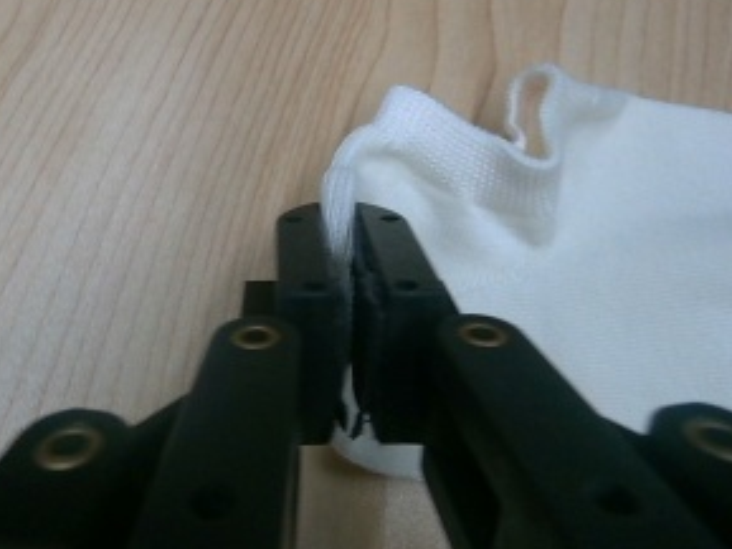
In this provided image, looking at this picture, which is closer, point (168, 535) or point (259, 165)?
point (168, 535)

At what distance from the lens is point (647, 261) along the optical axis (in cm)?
11.4

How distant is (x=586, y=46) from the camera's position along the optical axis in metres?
0.144

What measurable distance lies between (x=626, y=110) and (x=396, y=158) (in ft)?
0.188

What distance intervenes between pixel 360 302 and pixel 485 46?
0.277ft

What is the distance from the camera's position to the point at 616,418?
0.341 ft

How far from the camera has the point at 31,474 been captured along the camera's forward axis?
0.171 feet

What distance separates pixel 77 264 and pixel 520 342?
0.087m

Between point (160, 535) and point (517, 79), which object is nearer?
point (160, 535)

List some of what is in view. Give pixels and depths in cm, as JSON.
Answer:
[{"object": "ribbed cuff", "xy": [424, 153], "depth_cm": 11.1}]

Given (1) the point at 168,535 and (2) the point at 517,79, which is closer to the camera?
(1) the point at 168,535

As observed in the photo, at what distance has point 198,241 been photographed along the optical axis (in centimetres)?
11.3

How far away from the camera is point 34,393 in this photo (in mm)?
99

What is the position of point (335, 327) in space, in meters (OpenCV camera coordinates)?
(-0.005, 0.008, 0.083)

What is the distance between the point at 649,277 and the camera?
113 mm

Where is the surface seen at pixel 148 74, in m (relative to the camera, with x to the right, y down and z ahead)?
(-0.051, -0.047, 0.122)

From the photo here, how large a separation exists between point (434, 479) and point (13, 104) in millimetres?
117

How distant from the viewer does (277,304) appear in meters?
0.081
